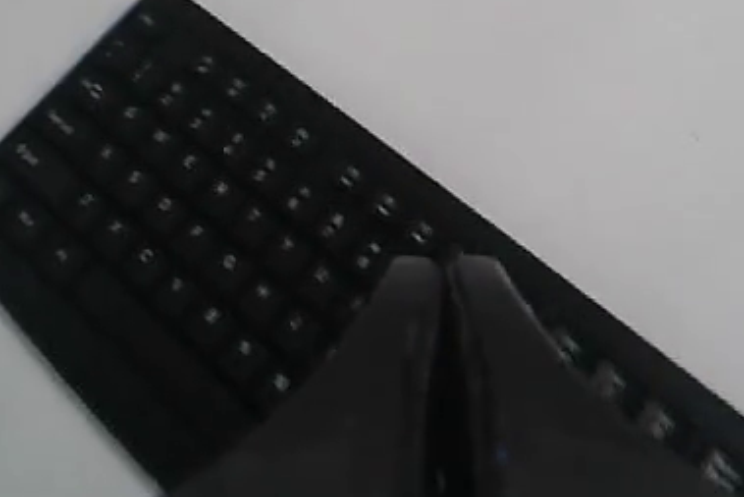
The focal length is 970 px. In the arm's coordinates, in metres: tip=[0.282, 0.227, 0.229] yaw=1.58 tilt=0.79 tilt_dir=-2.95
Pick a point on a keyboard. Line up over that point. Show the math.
Keyboard: at (197, 236)
Going straight down, the gripper lands at: (535, 487)
Offset right in the picture ≈ -0.130 m
Offset up in the picture ≈ 0.091 m
Picture right, in the arm's axes = (cos(yaw), sin(yaw)) = (cos(1.58), sin(1.58)) = (-0.009, 1.000)
Picture up, in the arm's axes = (-sin(yaw), cos(yaw)) = (-1.000, -0.009)
Move = offset right × picture right + offset up × picture up = -0.130 × (-0.009, 1.000) + 0.091 × (-1.000, -0.009) = (-0.090, -0.131) m
Goal = tip + move = (0.282, 0.227) + (-0.090, -0.131) = (0.192, 0.096) m
Length of the move = √((-0.090)² + (-0.131)²) = 0.159 m
Lined up before moving (within 0.02 m)? 0.159 ≥ 0.02, so no
